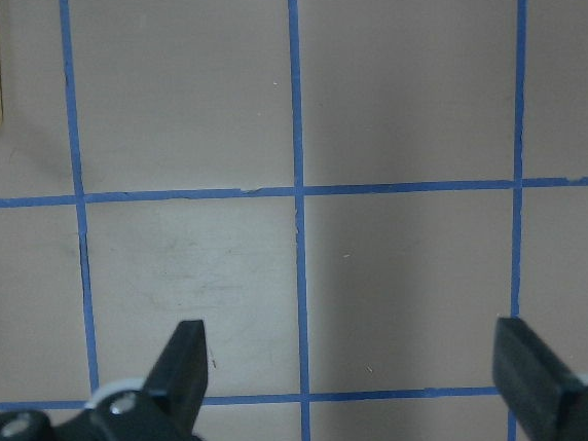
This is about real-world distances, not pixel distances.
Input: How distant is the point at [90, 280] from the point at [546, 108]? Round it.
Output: about 53 centimeters
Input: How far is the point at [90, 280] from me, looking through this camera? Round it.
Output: about 54 centimeters
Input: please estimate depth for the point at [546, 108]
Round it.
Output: about 50 centimeters
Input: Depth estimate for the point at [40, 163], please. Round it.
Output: about 53 centimeters
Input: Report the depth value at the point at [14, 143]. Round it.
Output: about 53 centimeters
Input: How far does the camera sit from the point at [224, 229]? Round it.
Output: about 53 centimeters
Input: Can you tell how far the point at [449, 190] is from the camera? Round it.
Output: about 52 centimeters
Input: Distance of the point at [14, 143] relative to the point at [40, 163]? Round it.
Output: about 3 centimeters
